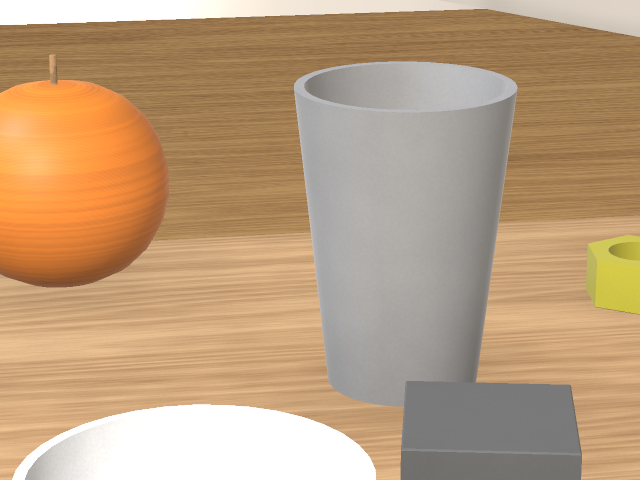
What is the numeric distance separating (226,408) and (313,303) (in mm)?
149

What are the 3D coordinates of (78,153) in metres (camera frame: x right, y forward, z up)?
(-0.081, 0.598, 0.029)

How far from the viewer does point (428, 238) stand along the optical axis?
1.679 feet

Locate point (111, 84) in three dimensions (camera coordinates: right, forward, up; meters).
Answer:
(-0.465, 4.000, 0.347)

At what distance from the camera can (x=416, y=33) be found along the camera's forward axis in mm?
4528

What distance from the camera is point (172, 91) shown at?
393.3cm

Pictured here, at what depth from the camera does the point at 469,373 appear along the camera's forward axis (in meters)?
0.541

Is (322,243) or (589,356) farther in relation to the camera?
(589,356)

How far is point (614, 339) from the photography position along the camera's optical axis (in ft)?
1.920

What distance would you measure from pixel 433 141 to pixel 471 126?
0.012 m

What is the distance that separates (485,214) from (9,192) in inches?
6.70

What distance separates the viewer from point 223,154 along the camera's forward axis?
3.433 metres

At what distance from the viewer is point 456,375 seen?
0.536 meters

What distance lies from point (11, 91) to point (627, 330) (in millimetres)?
226

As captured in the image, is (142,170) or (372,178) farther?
(142,170)

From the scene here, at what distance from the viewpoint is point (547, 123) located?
11.978ft

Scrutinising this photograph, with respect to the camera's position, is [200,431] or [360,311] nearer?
[200,431]

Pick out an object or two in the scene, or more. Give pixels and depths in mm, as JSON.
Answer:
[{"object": "cup", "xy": [403, 217], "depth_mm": 508}]
